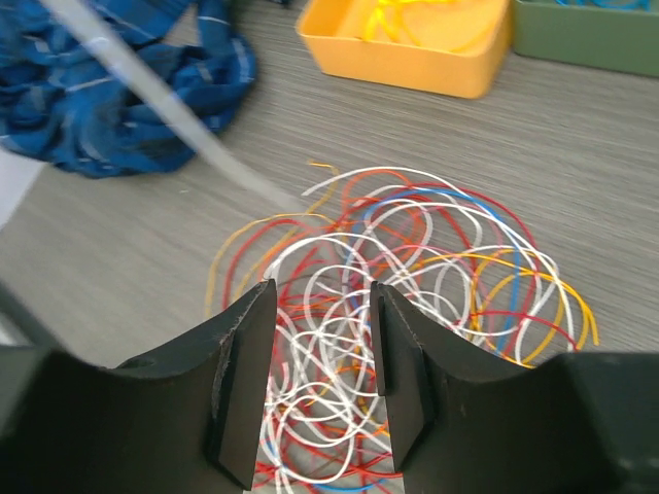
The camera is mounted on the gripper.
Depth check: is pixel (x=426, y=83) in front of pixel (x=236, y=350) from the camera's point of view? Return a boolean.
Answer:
false
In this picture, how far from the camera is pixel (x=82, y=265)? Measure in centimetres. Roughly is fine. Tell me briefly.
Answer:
In this image, the depth of pixel (x=82, y=265) is roughly 47 centimeters.
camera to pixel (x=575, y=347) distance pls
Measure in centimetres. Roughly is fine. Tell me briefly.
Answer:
The distance between the lens and pixel (x=575, y=347) is 26 centimeters.
